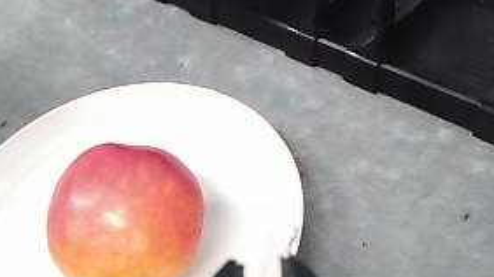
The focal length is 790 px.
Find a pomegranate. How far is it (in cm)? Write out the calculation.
Position in the image: (127, 202)
Edges: (61, 271), (188, 169)
Size in pixels = sqrt((188 - 61)^2 + (271 - 169)^2) = 163 px
Actual size: about 7.8 cm
Depth = focal length * actual size / size in pixels = 790 * 7.8 / 163 = 37.8 cm
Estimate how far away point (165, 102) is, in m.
0.486
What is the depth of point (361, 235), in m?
0.421
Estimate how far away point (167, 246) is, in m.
0.382
